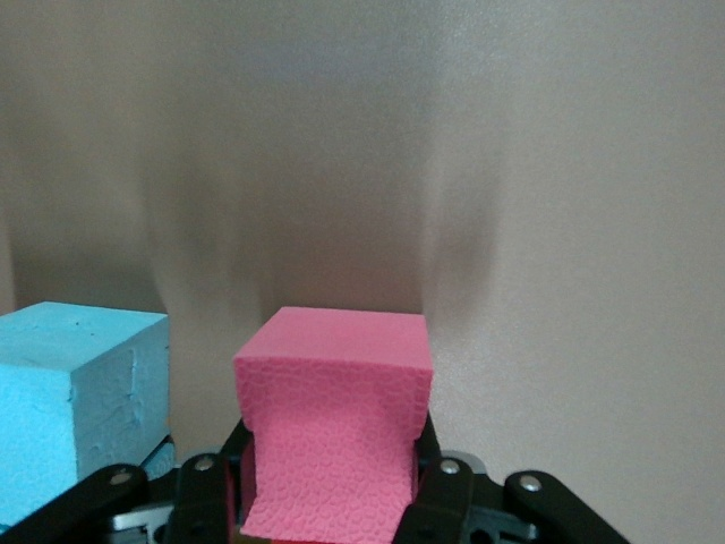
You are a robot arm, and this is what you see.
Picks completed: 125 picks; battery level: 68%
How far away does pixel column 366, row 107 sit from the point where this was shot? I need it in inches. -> 6.7 inches
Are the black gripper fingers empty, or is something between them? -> They are not empty, as the pink object sits between them.
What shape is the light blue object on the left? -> It is a boxy, cube-like shape with flat faces.
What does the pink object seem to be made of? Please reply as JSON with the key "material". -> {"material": "foam"}
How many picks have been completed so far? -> 125 picks
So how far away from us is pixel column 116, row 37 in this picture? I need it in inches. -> 6.7 inches
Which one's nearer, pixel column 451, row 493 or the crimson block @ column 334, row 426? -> Pixel column 451, row 493
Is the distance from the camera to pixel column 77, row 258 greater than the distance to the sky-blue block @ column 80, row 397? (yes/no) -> Yes
